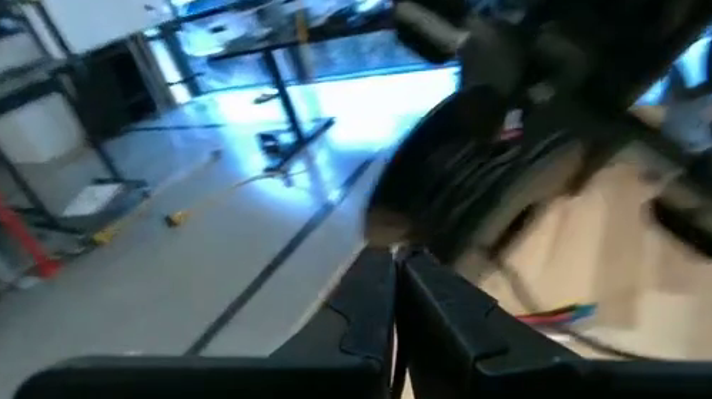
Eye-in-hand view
[request] Report the depth value at the surface at (628,211). Report lengths in centimetres. Leave out the unit.
[reply] 52
[request] If you stretched a string from the surface at (657,158) straight to the surface at (628,211), how long would it be? Report lengths in centimetres. Leave out the unit.
[reply] 40
[request] How far does the camera sit from the surface at (164,274)? Report lengths in centimetres. Leave out the unit.
[reply] 227
[request] Estimate the distance from the camera to the surface at (72,346). Report lengths in centimetres. Leave out the unit.
[reply] 195
[request] Tell me the distance from the camera to the surface at (189,110). Report lengths in centimetres. Leave out the unit.
[reply] 456
[request] What is the distance between the surface at (72,346) and the surface at (552,3), measured point to point? Report lengths in centimetres. Leave out the unit.
[reply] 231
